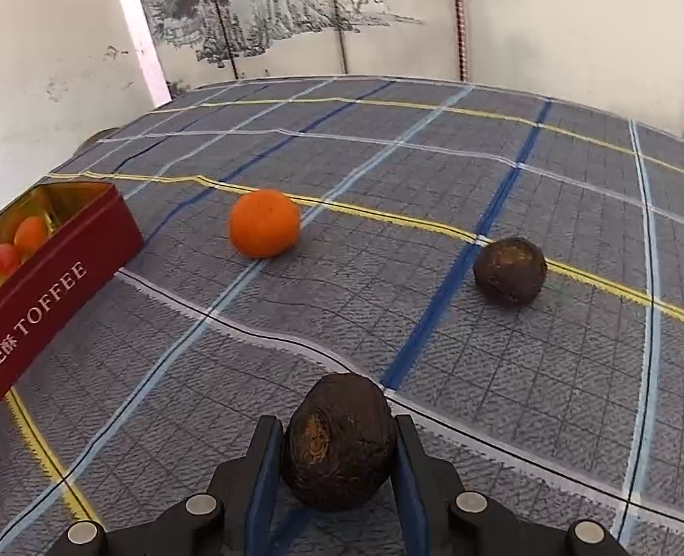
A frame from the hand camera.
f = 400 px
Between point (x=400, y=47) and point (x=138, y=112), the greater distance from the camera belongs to point (x=138, y=112).
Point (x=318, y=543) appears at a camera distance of 107 mm.
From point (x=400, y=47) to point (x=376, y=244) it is 876 mm.
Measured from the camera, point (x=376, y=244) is 220 mm away.
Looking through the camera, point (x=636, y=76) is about 533 mm away.
